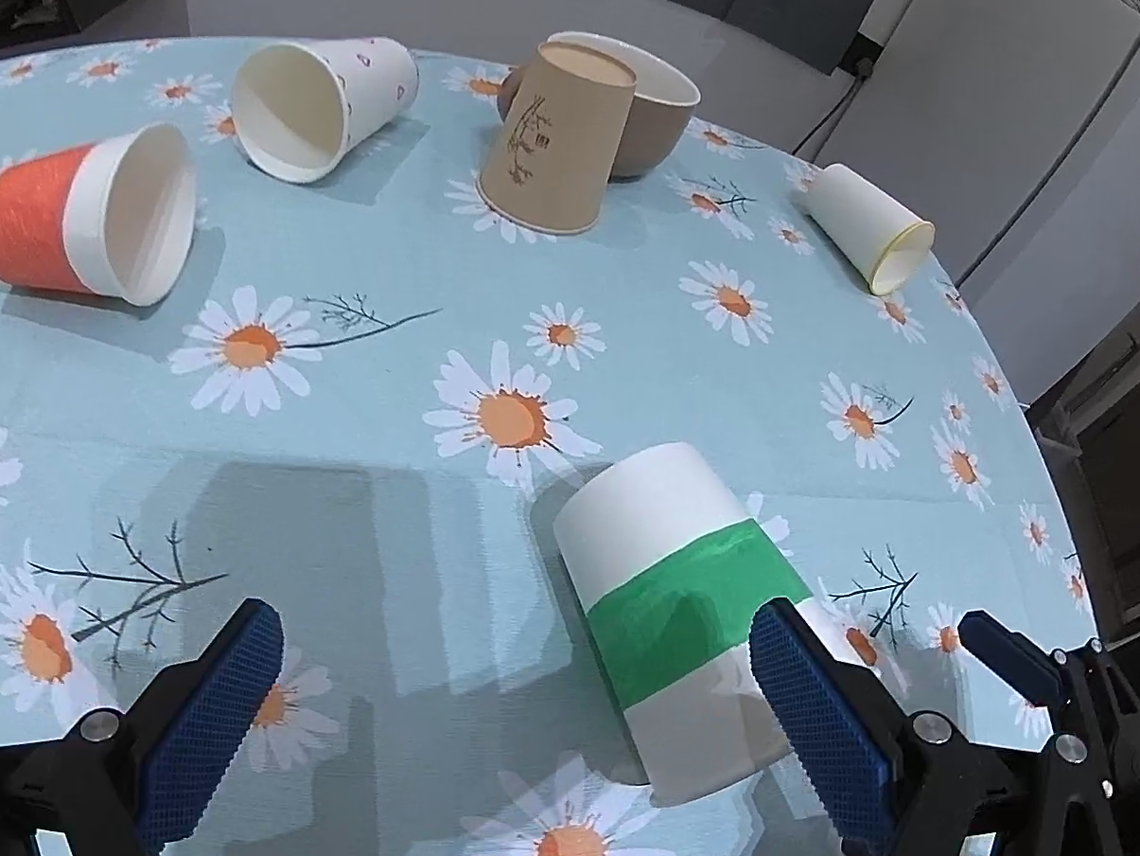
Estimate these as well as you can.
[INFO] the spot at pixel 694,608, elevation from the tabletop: 6 centimetres
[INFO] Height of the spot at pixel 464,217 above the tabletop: 0 centimetres
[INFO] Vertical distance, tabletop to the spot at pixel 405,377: 0 centimetres
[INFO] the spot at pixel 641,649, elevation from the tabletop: 4 centimetres
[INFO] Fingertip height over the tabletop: 5 centimetres
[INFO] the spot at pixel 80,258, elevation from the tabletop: 4 centimetres
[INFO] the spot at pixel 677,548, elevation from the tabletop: 5 centimetres
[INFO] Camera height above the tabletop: 18 centimetres
